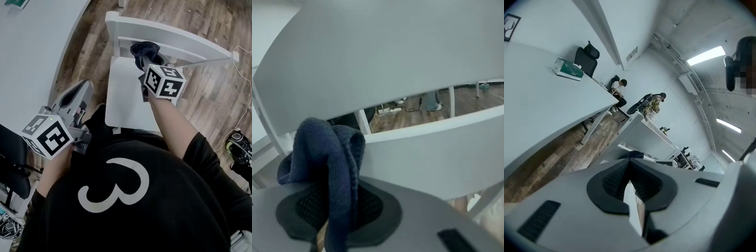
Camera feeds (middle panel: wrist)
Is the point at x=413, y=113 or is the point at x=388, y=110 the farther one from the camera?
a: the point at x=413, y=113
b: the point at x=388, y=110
b
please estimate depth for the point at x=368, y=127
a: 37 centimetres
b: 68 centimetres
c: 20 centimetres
b
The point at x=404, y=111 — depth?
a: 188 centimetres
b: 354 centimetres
a
